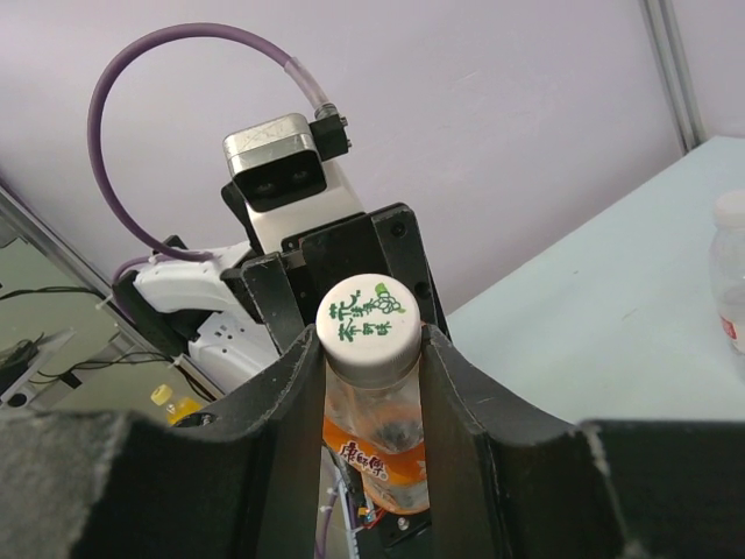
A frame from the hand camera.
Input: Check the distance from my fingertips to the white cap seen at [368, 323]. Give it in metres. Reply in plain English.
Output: The separation between the fingertips and the white cap seen at [368, 323] measures 0.024 meters.
